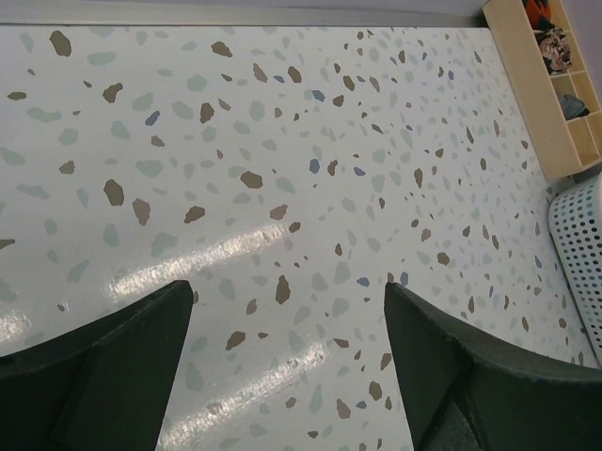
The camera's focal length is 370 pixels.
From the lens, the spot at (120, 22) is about 0.298 metres away.
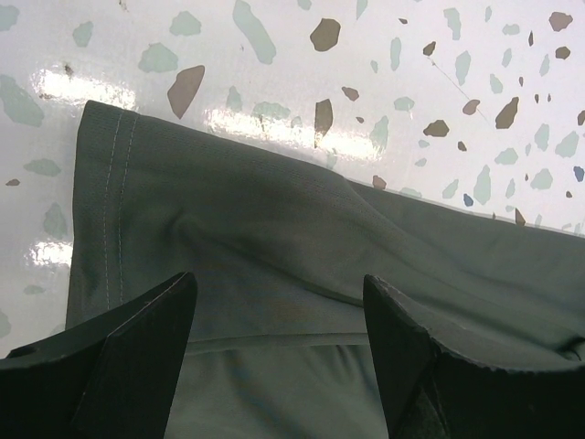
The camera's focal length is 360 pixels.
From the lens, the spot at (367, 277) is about 0.144 metres away.
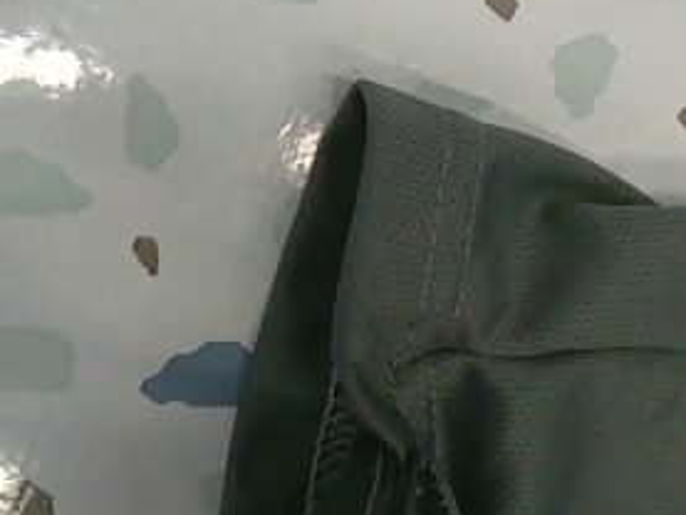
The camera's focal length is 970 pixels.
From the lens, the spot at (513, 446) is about 0.161 metres away.
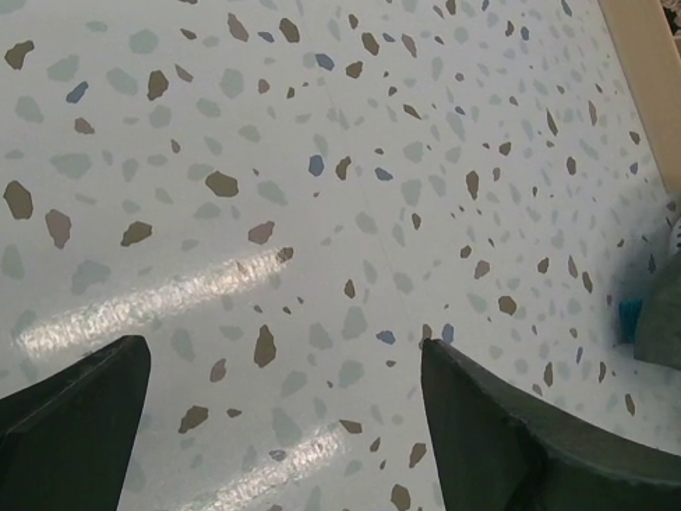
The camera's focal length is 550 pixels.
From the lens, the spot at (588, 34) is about 0.594 metres away.
